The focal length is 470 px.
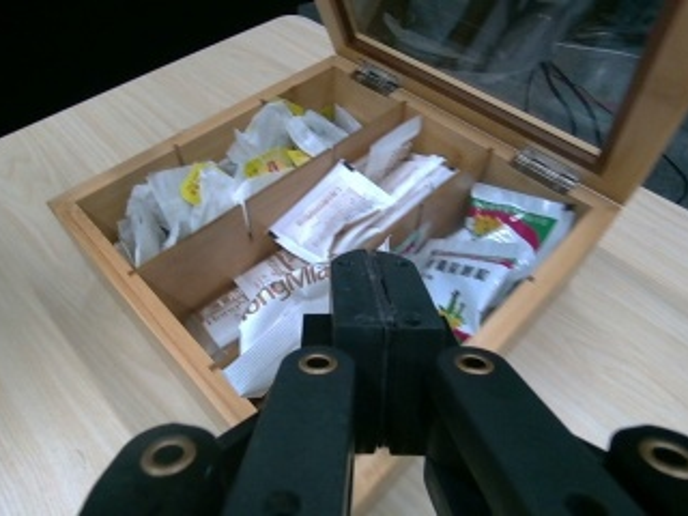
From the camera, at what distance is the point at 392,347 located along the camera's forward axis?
8.1cm

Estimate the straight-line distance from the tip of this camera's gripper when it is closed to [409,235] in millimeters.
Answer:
165

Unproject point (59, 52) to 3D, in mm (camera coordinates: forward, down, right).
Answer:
(618, -280, -388)

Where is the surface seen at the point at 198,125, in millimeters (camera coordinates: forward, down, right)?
(303, -87, -95)

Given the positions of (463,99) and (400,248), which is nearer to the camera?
(400,248)

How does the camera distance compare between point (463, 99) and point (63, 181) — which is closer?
point (463, 99)

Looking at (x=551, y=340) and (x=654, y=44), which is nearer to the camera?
(x=654, y=44)

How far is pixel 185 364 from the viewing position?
0.20 meters

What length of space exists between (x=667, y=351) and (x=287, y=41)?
0.46m

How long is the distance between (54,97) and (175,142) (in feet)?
1.55

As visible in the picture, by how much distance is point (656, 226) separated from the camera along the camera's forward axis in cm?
35.6

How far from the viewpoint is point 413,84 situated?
12.51 inches

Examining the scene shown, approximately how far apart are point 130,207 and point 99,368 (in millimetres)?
100

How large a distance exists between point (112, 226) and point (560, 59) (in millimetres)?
267

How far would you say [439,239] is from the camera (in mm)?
293

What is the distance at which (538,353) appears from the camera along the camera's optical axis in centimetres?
29.0

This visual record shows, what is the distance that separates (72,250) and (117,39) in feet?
1.61

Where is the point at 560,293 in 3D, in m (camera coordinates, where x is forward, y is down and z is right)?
(0.317, 0.024, 0.144)

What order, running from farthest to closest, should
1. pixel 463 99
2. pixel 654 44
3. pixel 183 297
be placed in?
pixel 463 99 → pixel 183 297 → pixel 654 44

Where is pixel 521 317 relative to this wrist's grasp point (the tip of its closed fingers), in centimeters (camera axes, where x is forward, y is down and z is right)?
(10.6, 2.1, 7.7)

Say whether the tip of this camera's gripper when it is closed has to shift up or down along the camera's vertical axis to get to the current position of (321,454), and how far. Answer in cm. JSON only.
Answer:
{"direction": "down", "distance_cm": 1.7}

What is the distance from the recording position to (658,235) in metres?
0.35

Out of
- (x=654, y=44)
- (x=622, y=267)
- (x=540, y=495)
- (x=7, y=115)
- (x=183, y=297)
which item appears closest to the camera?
(x=540, y=495)

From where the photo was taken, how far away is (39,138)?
40.8cm

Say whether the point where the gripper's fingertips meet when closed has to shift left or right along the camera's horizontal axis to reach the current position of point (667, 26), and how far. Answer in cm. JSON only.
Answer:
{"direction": "right", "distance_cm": 11.2}

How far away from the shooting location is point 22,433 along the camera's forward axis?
0.826 feet

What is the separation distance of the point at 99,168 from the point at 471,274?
1.036 ft
